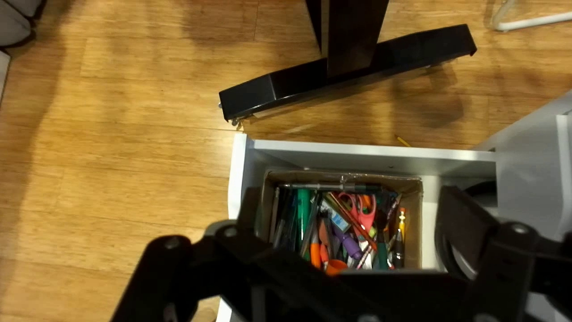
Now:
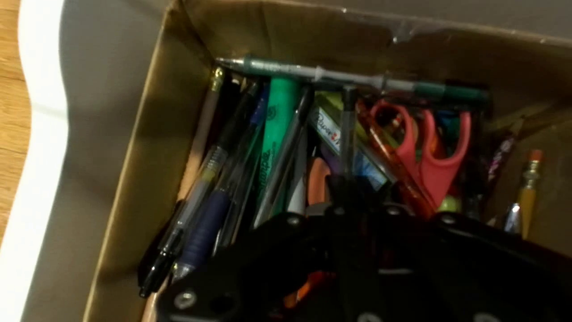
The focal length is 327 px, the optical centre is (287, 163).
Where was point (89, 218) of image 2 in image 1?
hidden
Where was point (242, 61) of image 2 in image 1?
[288, 185]
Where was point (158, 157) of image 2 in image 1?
[264, 227]
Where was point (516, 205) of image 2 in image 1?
[399, 229]
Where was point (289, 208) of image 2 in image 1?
[312, 241]
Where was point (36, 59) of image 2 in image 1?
[232, 204]
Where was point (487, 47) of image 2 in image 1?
[372, 179]
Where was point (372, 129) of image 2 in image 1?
[340, 203]
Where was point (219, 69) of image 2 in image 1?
[277, 188]
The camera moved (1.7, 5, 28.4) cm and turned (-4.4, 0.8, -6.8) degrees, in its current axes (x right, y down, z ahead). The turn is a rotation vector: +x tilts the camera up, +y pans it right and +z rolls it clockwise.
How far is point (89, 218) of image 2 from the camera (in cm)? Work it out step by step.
In image 1: hidden, so can't triangulate
Depth by eye: about 14.4 cm
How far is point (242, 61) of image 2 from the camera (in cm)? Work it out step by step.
In image 1: (288, 185)
Lens distortion: small
Without the rotation = (288, 185) rotated by (4.4, -0.8, 6.8) degrees = (282, 160)
Parallax in y = 160 - 61 = 99 px
Pixels from centre = 160 - 163 = -3 px
Depth = (focal length * move down - pixels from centre * move ahead) / parallax = (327 * 5 - (-3) * 28.4) / 99 = (1635 - (-85.2)) / 99 = 1720.2 / 99 = 17.4 cm
